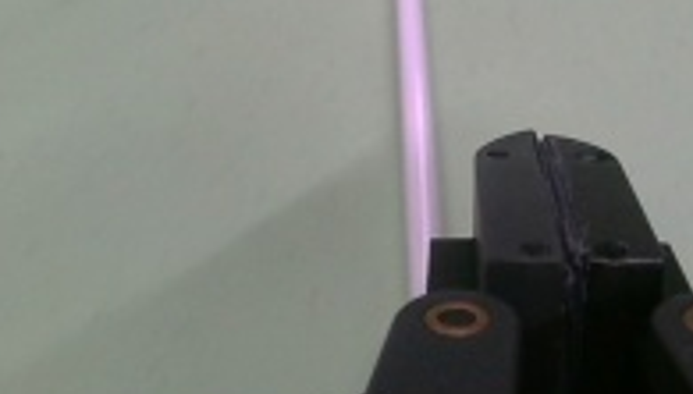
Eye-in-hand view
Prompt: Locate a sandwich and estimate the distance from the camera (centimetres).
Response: I can't tell, because I don't see any sandwich.

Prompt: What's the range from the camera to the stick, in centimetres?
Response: 13.3 centimetres

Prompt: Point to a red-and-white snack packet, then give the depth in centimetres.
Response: No red-and-white snack packet in view, so I can't say.

